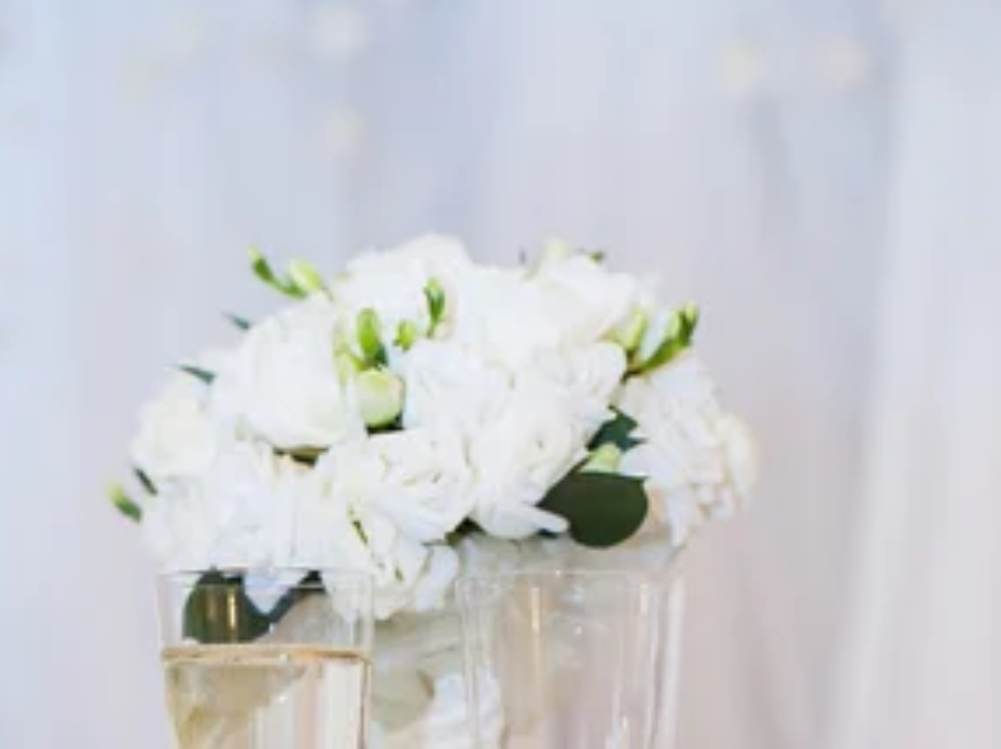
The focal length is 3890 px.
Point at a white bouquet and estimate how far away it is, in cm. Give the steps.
Location: (439, 421)
Opposite edges: (131, 456), (712, 393)
Size in the image = √((712 - 131)² + (456 - 393)²) = 584 px
True size ≈ 16.0 cm
Distance from the camera = focal length × true size / size in the image = 3890 × 16.0 / 584 = 106.6 cm
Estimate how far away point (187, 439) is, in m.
1.09
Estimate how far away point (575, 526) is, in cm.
105.9
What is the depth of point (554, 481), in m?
1.04
